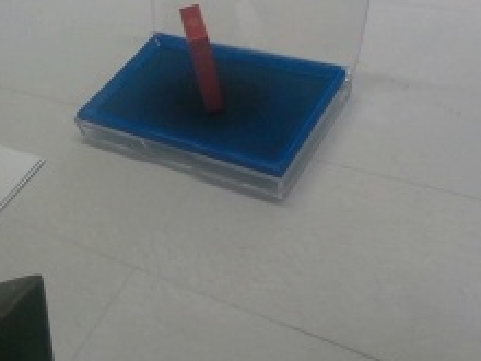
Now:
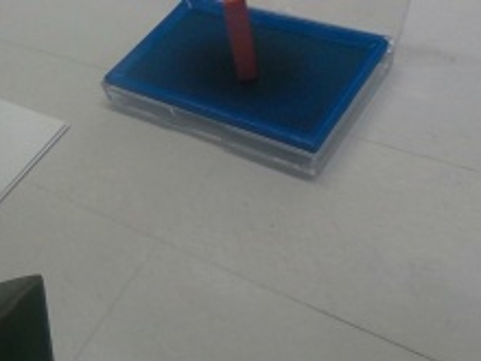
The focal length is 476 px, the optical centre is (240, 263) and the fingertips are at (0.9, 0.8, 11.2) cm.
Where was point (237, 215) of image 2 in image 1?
[209, 239]
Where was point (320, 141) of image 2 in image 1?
[285, 166]
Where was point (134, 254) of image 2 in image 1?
[110, 282]
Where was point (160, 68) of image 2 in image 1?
[131, 103]
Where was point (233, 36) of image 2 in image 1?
[199, 70]
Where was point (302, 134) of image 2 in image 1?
[269, 160]
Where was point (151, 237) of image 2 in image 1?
[127, 264]
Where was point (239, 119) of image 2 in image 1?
[208, 148]
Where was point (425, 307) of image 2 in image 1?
[392, 319]
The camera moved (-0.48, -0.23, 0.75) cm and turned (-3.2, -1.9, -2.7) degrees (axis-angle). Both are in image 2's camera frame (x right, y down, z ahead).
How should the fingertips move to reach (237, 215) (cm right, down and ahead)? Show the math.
Match in image 1: (209, 239)
Lens distortion: small, but the parallax is too slight for a reliable depth
Depth by eye ≈ 22.0 cm
Right of the camera = (x - centre x) × depth / focal length = (237 - 240) × 22.0 / 476 = -0.1 cm
Down from the camera = (y - centre y) × depth / focal length = (215 - 263) × 22.0 / 476 = -2.2 cm
Offset = (right, down, depth) - fingertips = (-0.1, -2.2, 22.0) - (0.9, 0.8, 11.2) = (-1.0, -3.0, 10.8) cm
Between the fingers? no
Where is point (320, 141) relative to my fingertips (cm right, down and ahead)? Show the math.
Match in image 1: (285, 166)
Lens distortion: small
Without the rotation = (285, 166) rotated by (3.2, 1.9, 2.7) degrees = (307, 140)
Disparity in x = 307 - 320 = -13 px
Pixels from centre = 307 - 240 = 67 px
Depth = (focal length × move right - pixels from centre × move ahead) / disparity = (476 × (-0.48) - 67 × 0.75) / (-13) = (-228.48 - 50.25) / (-13) = -278.73 / (-13) = 21.4 cm
Right of the camera = (x - centre x) × depth / focal length = (320 - 240) × 21.4 / 476 = 3.6 cm
Down from the camera = (y - centre y) × depth / focal length = (141 - 263) × 21.4 / 476 = -5.5 cm
Offset = (right, down, depth) - fingertips = (3.6, -5.5, 21.4) - (0.9, 0.8, 11.2) = (2.7, -6.3, 10.2) cm
Between the fingers? no
